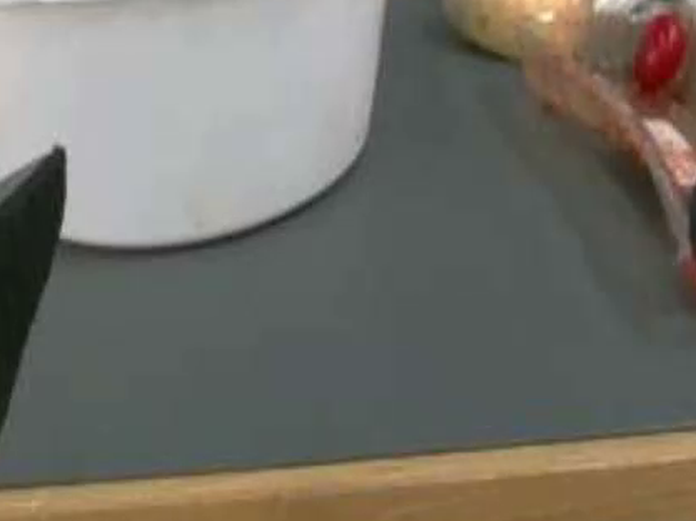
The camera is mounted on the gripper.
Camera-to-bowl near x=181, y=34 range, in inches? around 11.7 inches
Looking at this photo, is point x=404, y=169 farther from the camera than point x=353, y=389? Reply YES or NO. YES
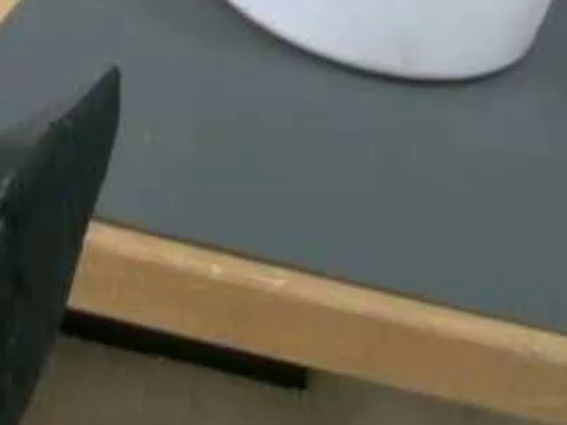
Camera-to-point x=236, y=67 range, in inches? around 11.6 inches
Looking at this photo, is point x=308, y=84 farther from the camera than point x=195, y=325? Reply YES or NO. YES
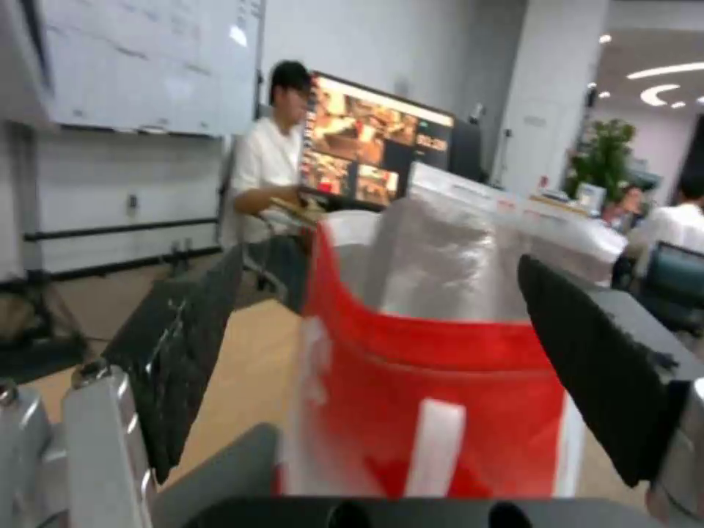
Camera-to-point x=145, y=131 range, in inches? around 97.5 inches
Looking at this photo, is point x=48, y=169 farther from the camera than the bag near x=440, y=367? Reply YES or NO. YES
